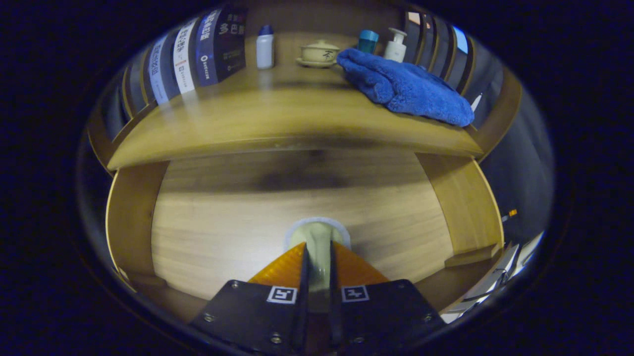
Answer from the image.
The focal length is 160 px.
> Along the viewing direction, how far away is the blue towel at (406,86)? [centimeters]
11.0
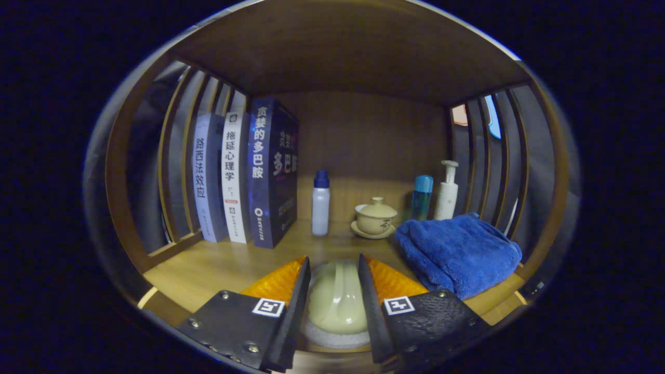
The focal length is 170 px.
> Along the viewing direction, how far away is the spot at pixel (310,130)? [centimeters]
36.9
